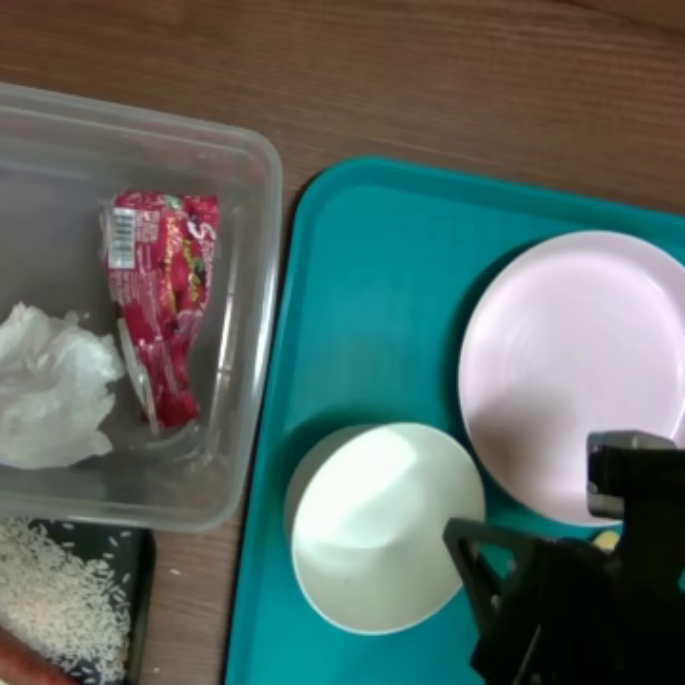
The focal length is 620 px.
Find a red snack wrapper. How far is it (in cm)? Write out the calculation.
Pixel: (160, 227)
Edges: (160, 195), (160, 427)
Span in pixels = 427 - 195 = 232 px
Actual span ≈ 13.0 cm
Depth = focal length × actual span / span in pixels = 620 × 13.0 / 232 = 34.7 cm
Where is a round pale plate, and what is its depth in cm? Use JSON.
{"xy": [596, 354], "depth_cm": 41.2}
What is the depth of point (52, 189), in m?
0.368
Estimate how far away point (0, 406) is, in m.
0.314
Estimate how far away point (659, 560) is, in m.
0.263
